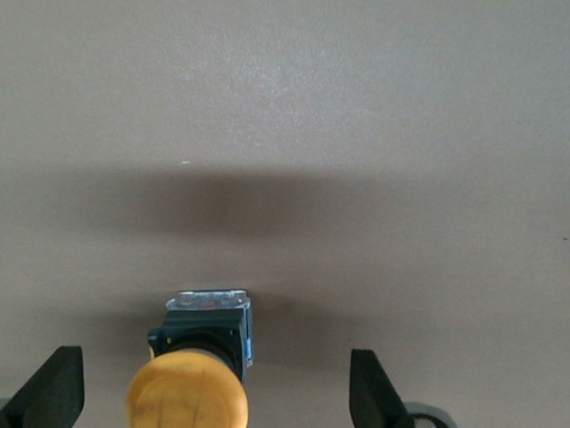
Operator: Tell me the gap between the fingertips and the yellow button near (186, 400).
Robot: The yellow button near (186, 400) is 2.8 centimetres away.
